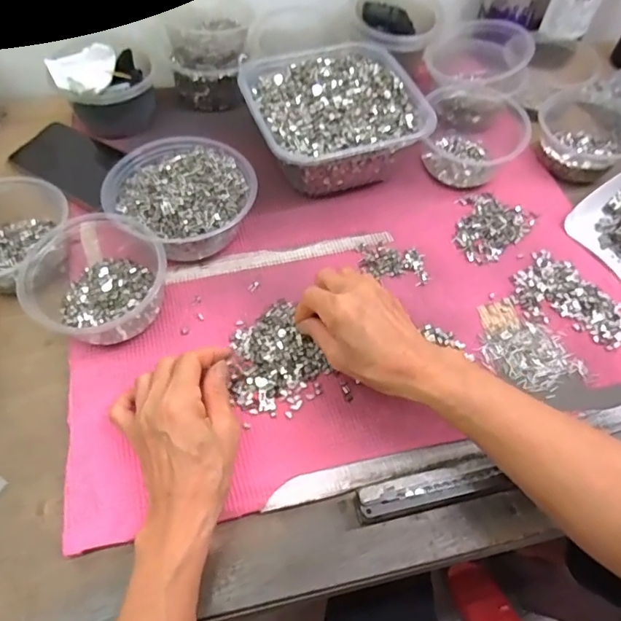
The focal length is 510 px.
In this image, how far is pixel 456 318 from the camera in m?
0.471

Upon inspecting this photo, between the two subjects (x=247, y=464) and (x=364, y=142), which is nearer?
(x=247, y=464)

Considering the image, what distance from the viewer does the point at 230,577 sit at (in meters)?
0.363

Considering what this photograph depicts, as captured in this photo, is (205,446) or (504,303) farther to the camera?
(504,303)

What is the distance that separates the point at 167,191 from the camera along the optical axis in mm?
463

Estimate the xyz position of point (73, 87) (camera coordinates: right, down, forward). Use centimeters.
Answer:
(-23.9, -22.4, 51.2)

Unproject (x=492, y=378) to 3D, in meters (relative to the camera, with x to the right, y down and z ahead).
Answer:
(0.129, 0.048, 0.359)

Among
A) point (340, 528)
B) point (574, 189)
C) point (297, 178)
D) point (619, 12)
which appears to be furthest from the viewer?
point (619, 12)

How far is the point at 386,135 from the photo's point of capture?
50.6 cm

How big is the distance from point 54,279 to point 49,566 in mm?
241

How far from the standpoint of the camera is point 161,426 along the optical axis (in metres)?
0.342

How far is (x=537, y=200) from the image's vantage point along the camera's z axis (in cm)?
55.0

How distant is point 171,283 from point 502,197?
1.187 feet

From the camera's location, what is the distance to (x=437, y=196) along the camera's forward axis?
0.552 m

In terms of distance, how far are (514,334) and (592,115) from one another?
36.5cm

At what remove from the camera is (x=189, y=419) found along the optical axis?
1.127ft

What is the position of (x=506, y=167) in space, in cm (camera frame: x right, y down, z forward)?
(21.9, -15.9, 56.5)

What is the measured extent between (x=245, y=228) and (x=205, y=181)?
0.215 ft

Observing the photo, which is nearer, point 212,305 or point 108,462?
point 108,462

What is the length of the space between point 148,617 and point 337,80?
0.515 meters

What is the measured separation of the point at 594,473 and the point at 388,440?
14.7cm

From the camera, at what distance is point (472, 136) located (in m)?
0.602

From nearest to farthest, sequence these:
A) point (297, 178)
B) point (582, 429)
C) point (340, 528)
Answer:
point (582, 429), point (340, 528), point (297, 178)
